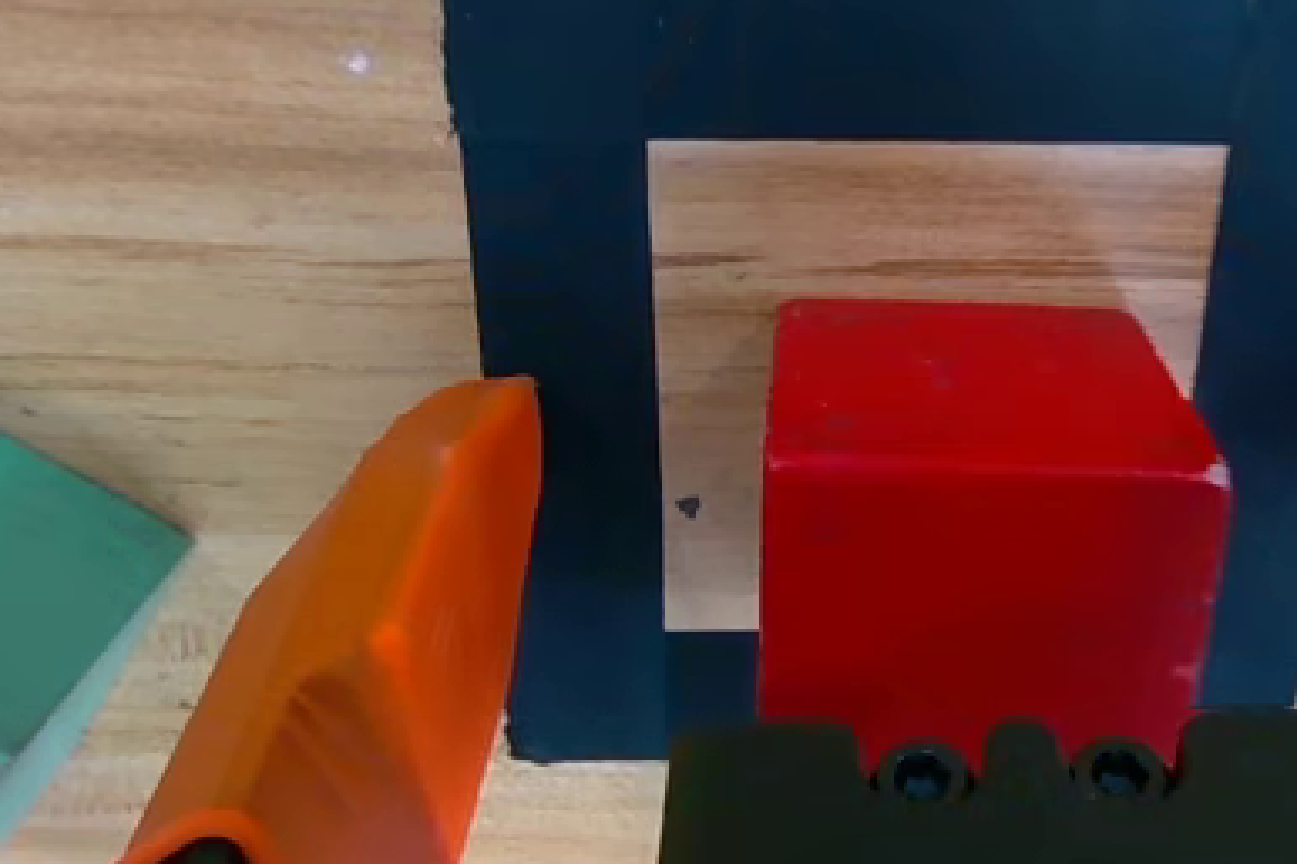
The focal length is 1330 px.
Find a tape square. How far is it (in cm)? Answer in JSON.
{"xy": [559, 337], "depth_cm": 15.0}
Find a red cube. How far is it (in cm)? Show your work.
Location: (979, 522)
Endpoints: (764, 525), (1224, 540)
Apparent span = √((1224 − 764)² + (540 − 525)²) = 460 px
Real span ≈ 3.8 cm
Depth = focal length × real span ÷ apparent span = 1330 × 3.8 ÷ 460 = 11.0 cm
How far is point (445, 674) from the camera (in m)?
0.10
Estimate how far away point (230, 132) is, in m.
0.14
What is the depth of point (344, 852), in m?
0.09
